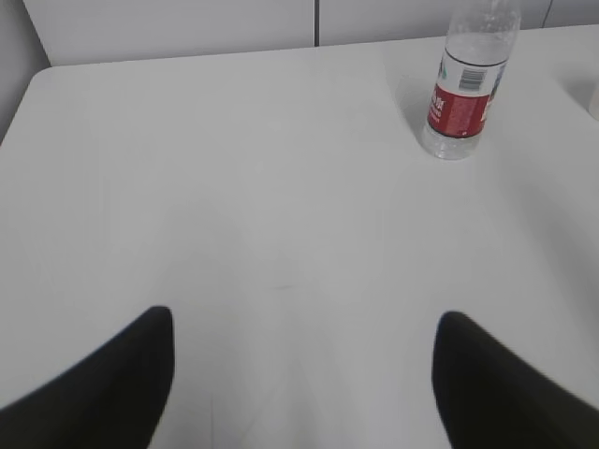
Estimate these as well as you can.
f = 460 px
State the up/down offset of the bottle at pixel 485,25 from the gripper's pointing line in the gripper's frame.
1. 80 mm down
2. 80 mm up
2
Is the bottle at pixel 485,25 leftwards compared to the claw?
1. No
2. Yes
1
From where this photo was taken, how far away is the bottle at pixel 485,25?
1. 266 mm
2. 411 mm
2
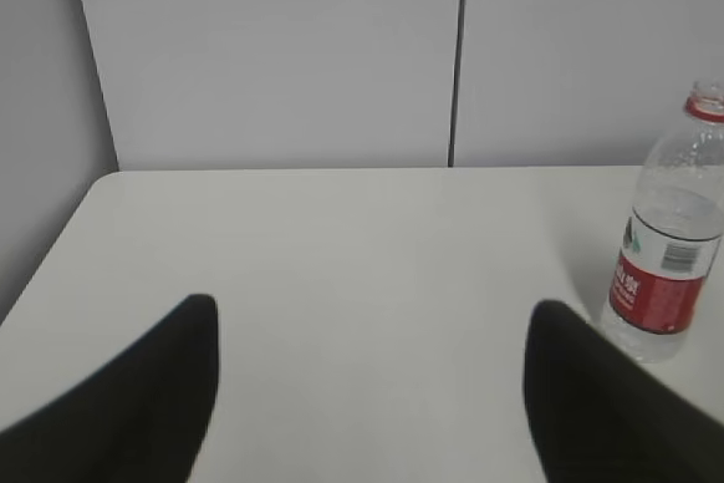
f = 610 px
Is the bottle at pixel 686,191 leftwards compared to the claw?
1. Yes
2. No
2
From where this photo was taken, how far away is the bottle at pixel 686,191?
1. 410 mm
2. 219 mm
1
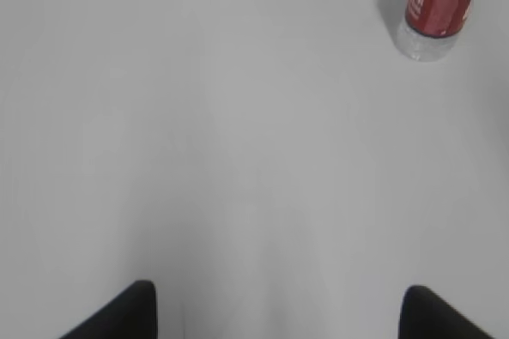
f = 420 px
Is the bottle at pixel 430,27 leftwards compared to the claw?
1. Yes
2. No
2
From where this photo was taken, how far away is the bottle at pixel 430,27?
1. 608 mm
2. 412 mm
2
